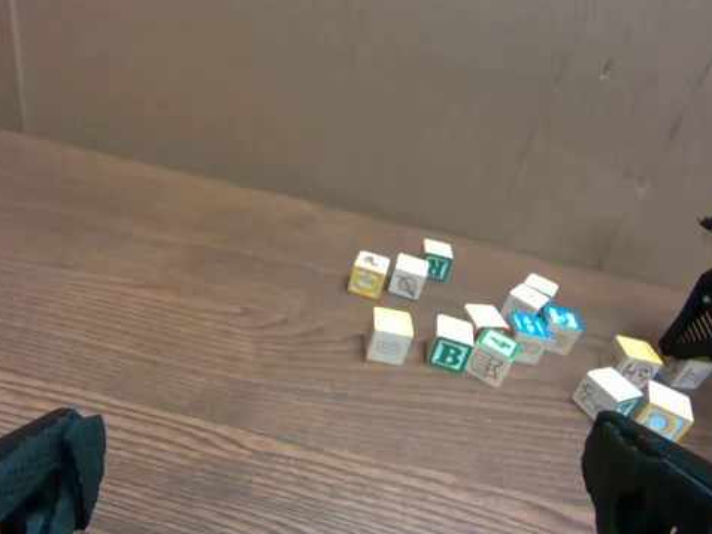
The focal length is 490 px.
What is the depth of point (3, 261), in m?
0.393
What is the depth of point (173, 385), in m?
0.318
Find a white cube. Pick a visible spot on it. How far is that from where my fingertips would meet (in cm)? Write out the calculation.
Where the fingertips would meet: pixel (321, 438), depth: about 9.5 cm
White cube: pixel (608, 393), depth: about 36.0 cm
Ahead = object depth - fingertip depth = 36.0 - 9.5 = 26.5 cm
Right of the fingertips: about 21.2 cm
Down from the fingertips: about 6.0 cm
Total distance = sqrt(ahead^2 + right^2 + down^2) = sqrt(26.5^2 + 21.2^2 + 6.0^2) = 34.5 cm
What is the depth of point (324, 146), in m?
0.614
